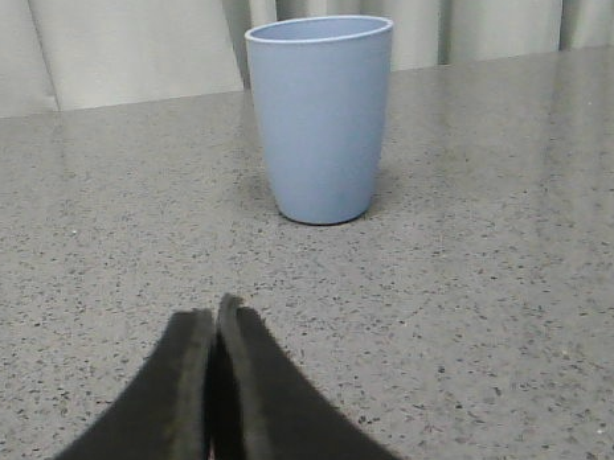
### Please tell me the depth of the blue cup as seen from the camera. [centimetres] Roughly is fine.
33

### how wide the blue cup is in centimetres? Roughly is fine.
7

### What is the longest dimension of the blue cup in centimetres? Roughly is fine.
12

